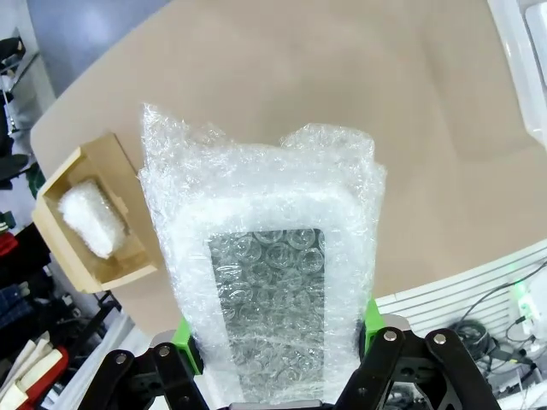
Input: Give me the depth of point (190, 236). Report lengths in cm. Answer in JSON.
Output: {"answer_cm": 9.9}
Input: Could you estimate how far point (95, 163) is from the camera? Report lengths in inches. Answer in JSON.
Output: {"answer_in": 17.2}
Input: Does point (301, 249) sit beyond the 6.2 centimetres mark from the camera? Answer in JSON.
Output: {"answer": true}
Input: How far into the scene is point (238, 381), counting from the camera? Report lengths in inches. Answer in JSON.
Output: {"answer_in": 4.9}
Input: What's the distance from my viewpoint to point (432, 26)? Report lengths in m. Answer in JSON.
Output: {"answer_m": 0.333}
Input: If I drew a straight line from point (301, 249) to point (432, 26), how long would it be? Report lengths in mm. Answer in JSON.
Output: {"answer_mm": 405}
